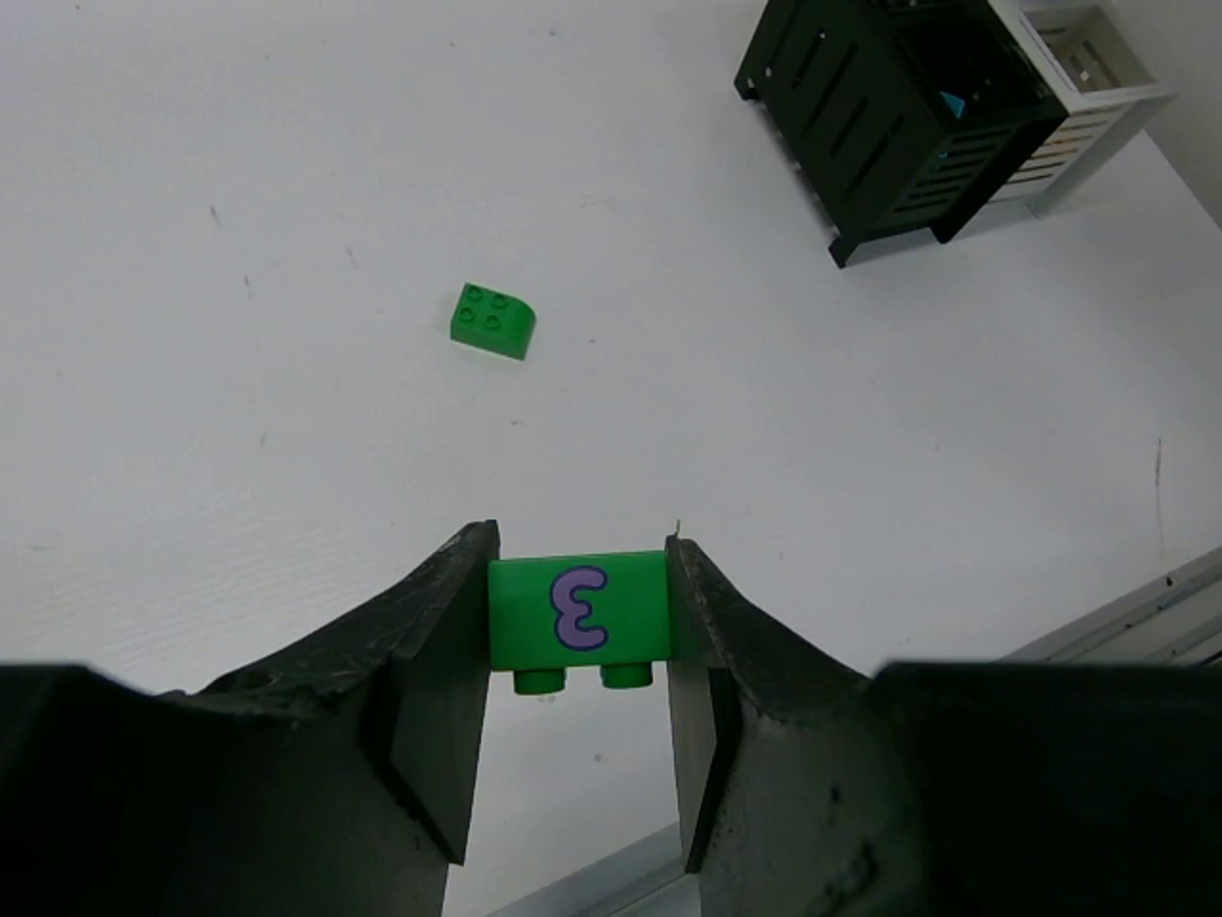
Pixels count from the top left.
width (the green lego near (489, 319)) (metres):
0.047
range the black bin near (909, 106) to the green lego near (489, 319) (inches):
11.3
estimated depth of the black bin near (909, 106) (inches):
17.8
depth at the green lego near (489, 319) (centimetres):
45.1
